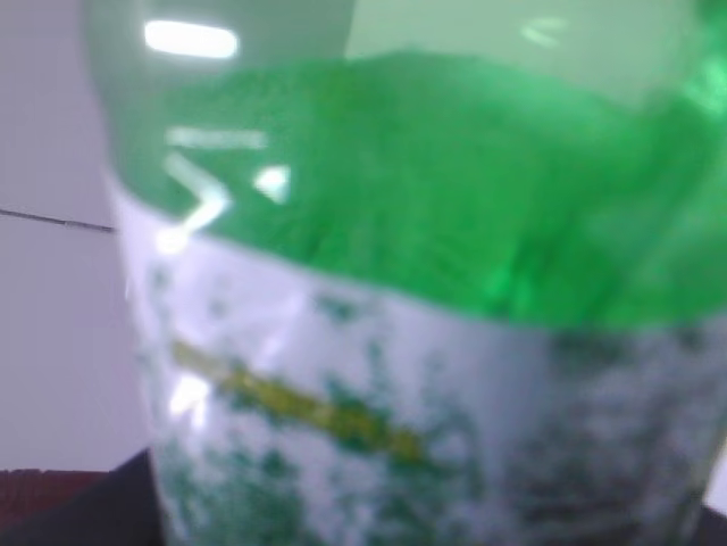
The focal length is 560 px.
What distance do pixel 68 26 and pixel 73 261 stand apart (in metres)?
0.147

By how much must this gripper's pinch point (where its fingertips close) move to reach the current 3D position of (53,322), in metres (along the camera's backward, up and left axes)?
(-0.266, -0.012, 0.217)

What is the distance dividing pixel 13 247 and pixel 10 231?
0.011 metres

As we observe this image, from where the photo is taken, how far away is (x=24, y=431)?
15.96 inches

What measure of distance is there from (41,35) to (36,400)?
24.6cm

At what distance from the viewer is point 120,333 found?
401 mm

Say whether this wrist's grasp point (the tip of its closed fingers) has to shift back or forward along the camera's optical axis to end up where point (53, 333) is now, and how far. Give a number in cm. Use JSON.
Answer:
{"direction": "forward", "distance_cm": 26.8}

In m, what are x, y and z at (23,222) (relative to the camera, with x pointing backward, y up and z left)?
(-0.362, 0.022, 0.221)

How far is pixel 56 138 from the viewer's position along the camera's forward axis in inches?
13.82

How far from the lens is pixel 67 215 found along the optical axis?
1.202 ft

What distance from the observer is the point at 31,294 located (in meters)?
0.377

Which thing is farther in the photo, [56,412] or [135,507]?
[56,412]

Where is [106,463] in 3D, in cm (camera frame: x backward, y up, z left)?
(-43.2, -15.9, 20.1)

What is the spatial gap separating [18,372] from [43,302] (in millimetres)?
55

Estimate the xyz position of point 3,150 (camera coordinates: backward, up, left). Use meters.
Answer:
(-0.346, 0.065, 0.223)

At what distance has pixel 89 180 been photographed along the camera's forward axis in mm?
363

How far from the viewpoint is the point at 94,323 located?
393 mm

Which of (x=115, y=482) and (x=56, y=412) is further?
(x=56, y=412)

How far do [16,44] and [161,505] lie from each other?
35.4 cm

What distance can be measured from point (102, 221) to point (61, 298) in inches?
2.44

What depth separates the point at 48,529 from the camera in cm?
6.3

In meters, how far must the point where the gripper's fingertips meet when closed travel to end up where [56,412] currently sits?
0.373

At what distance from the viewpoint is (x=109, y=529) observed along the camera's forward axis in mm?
63
